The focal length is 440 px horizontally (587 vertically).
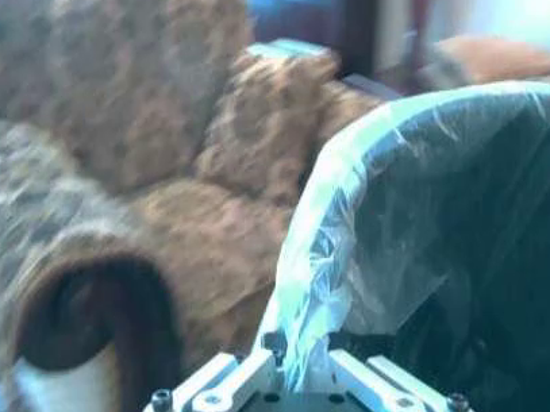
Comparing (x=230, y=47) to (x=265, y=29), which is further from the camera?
(x=265, y=29)

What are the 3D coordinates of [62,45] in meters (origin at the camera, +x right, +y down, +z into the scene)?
(-0.606, -0.344, 1.237)

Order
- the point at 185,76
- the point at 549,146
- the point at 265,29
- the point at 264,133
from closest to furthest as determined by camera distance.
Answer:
the point at 549,146
the point at 264,133
the point at 185,76
the point at 265,29

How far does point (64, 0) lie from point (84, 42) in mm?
100

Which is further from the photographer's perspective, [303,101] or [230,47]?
[230,47]

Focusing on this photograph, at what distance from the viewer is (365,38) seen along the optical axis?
2.675 m

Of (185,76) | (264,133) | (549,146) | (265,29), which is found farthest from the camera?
(265,29)

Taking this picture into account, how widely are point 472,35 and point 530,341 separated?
2.354m

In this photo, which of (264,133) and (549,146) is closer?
(549,146)

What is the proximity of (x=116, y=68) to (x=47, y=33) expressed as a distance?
211 millimetres

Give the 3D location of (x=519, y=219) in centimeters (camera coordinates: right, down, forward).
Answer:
(15.5, 0.6, 28.0)

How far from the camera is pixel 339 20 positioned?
8.218 ft

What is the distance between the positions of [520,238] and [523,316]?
0.147 ft

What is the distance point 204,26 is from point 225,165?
424 mm

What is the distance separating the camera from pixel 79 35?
4.158 ft

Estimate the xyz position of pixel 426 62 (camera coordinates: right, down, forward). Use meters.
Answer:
(0.831, -0.594, 2.417)

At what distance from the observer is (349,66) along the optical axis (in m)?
2.626

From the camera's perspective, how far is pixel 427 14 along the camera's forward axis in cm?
237.7

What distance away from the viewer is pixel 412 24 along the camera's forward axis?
94.77 inches

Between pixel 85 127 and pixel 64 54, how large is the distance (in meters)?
0.165

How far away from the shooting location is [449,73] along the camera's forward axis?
206.3cm

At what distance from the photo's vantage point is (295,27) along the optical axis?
2772 millimetres

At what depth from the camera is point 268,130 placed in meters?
1.318
